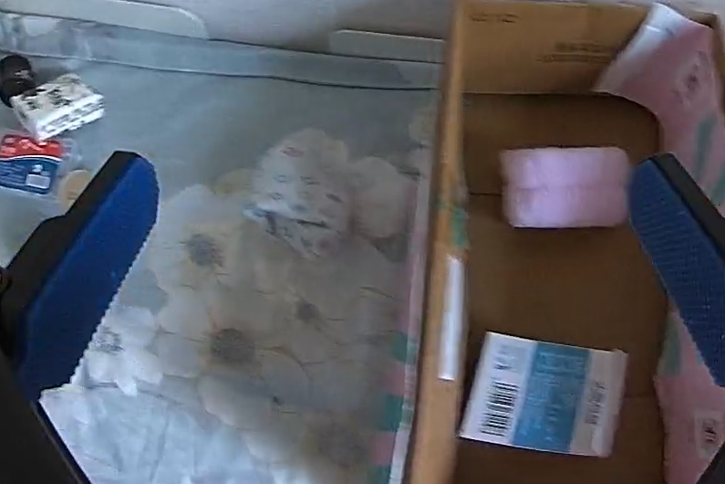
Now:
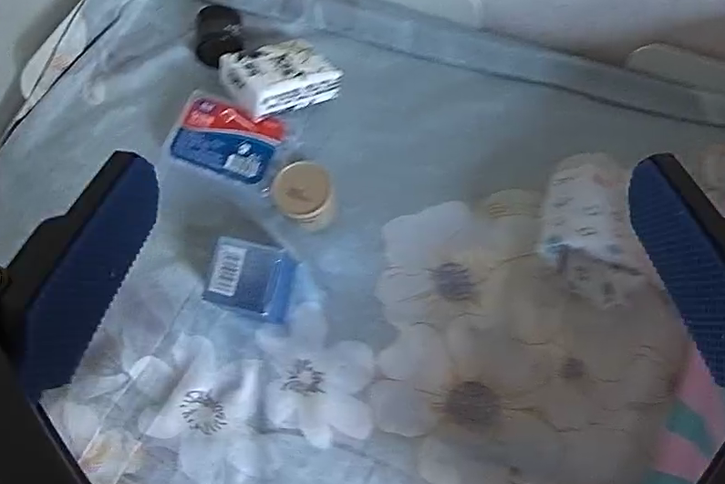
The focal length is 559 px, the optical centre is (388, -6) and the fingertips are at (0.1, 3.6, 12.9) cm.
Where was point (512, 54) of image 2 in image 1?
[233, 56]
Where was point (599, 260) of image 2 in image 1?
[290, 219]
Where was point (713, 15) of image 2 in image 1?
out of view
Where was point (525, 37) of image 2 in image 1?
[243, 41]
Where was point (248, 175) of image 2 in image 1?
[42, 188]
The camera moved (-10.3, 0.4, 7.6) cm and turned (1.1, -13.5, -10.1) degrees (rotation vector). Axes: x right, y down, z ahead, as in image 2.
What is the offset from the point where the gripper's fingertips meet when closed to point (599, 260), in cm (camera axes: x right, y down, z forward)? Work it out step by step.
Match in image 1: (290, 219)
Lens distortion: too large to triangulate
Estimated depth ~ 22.3 cm
Right of the camera ~ 9.7 cm
Down from the camera ~ 12.2 cm
From the fingertips = (right, down, depth) - fingertips = (9.7, 12.2, 22.3) - (0.1, 3.6, 12.9) = (9.6, 8.6, 9.4) cm
If I closed now, would that point be between the fingertips? no
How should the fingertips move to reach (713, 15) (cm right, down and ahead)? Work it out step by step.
Match in image 1: out of view, so can't triangulate
Estimated depth ~ 27.0 cm
Right of the camera ~ 17.9 cm
Down from the camera ~ 1.2 cm
From the fingertips = (right, down, depth) - fingertips = (17.9, 1.2, 27.0) - (0.1, 3.6, 12.9) = (17.8, -2.4, 14.1) cm
If I closed now, would that point be between the fingertips? no
